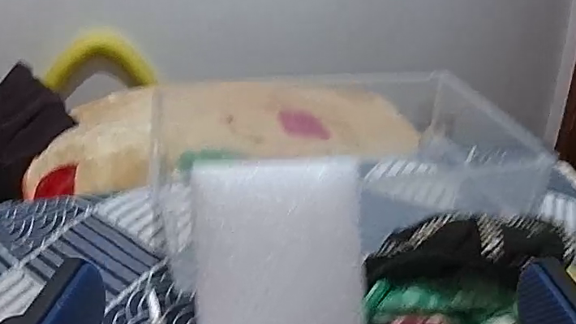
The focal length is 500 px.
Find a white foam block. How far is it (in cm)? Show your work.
Pixel: (277, 235)
Endpoints: (196, 278), (362, 271)
Size in pixels = sqrt((362 - 196)^2 + (278 - 271)^2) = 166 px
True size ≈ 7.5 cm
Distance from the camera = focal length * true size / size in pixels = 500 * 7.5 / 166 = 22.6 cm
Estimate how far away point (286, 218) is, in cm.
21.5
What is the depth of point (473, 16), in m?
1.958
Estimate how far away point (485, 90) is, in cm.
212.3
